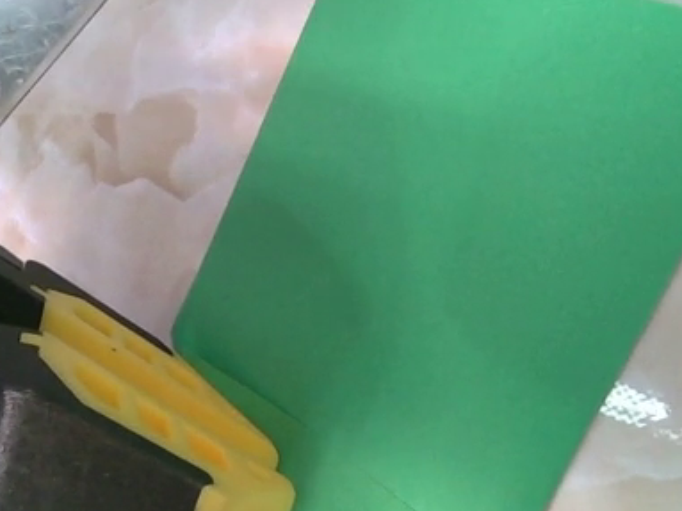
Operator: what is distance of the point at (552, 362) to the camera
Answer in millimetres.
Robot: It's roughly 132mm from the lens.
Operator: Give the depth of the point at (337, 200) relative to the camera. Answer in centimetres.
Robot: I'd say 15.8cm.
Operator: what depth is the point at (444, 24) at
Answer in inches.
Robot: Looks like 6.1in.
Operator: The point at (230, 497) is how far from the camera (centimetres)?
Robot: 11.3cm.
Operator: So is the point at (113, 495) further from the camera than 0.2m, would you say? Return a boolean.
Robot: False
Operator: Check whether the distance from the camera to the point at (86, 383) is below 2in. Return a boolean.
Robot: False
